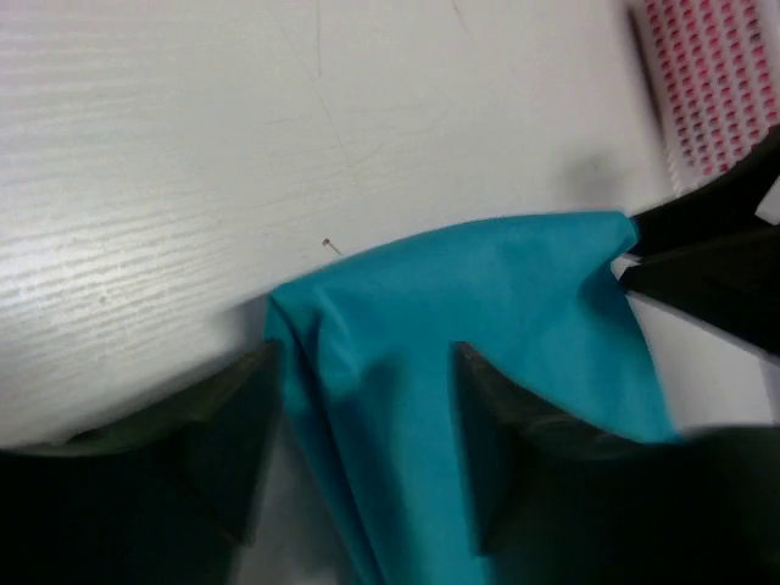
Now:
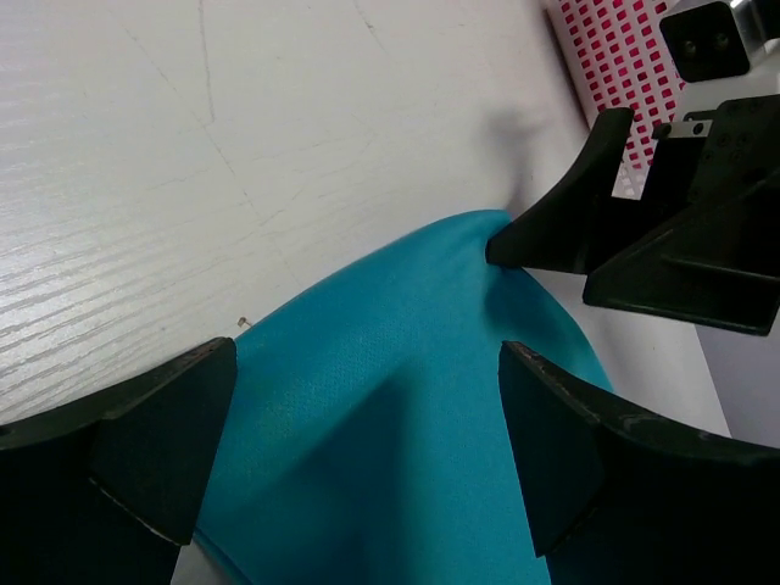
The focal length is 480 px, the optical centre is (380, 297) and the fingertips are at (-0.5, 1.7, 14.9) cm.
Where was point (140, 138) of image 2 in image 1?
[261, 83]
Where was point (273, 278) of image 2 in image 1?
[354, 212]
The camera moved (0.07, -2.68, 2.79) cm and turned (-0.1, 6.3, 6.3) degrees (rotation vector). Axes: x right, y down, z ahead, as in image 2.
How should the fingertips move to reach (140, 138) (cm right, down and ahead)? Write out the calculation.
Match in image 1: (261, 83)
Lens distortion: small
Without the rotation = (261, 83) rotated by (0.1, -6.3, -6.3) degrees = (179, 92)
Disparity in y = 92 - 138 = -46 px
Pixels from centre = 92 - 297 = -205 px
Depth = (focal length · move down - pixels from centre · move ahead) / disparity = (480 · (-2.68) - (-205) · 2.79) / (-46) = (-1286.4 - (-571.95)) / (-46) = -714.45 / (-46) = 15.5 cm
Right of the camera = (x - centre x) · depth / focal length = (140 - 380) · 15.5 / 480 = -7.8 cm
Down from the camera = (y - centre y) · depth / focal length = (138 - 297) · 15.5 / 480 = -5.1 cm
Offset = (right, down, depth) - fingertips = (-7.8, -5.1, 15.5) - (-0.5, 1.7, 14.9) = (-7.3, -6.8, 0.6) cm
Is that point where the fingertips would close? no
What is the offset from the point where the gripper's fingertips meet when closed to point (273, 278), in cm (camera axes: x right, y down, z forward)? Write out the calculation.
Match in image 1: (354, 212)
Lens distortion: small
Without the rotation = (354, 212) rotated by (0.1, -6.3, -6.3) degrees = (291, 216)
Disparity in y = 216 - 278 = -62 px
Pixels from centre = 216 - 297 = -81 px
Depth = (focal length · move down - pixels from centre · move ahead) / disparity = (480 · (-2.68) - (-81) · 2.79) / (-62) = (-1286.4 - (-225.99)) / (-62) = -1060.41 / (-62) = 17.1 cm
Right of the camera = (x - centre x) · depth / focal length = (273 - 380) · 17.1 / 480 = -3.8 cm
Down from the camera = (y - centre y) · depth / focal length = (278 - 297) · 17.1 / 480 = -0.7 cm
Offset = (right, down, depth) - fingertips = (-3.8, -0.7, 17.1) - (-0.5, 1.7, 14.9) = (-3.3, -2.4, 2.2) cm
Is that point where the fingertips would close? no
